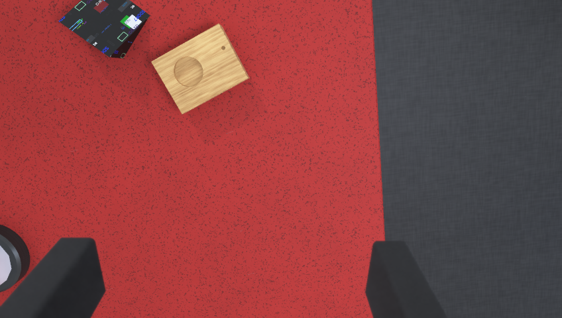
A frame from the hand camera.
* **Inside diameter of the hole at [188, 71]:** 32 millimeters
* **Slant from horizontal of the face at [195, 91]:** 0°
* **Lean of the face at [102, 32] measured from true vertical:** 59°
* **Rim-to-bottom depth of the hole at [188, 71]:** 6 millimeters
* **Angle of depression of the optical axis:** 77°
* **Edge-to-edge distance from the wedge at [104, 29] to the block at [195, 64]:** 34 millimeters
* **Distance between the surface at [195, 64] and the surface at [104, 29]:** 101 millimeters
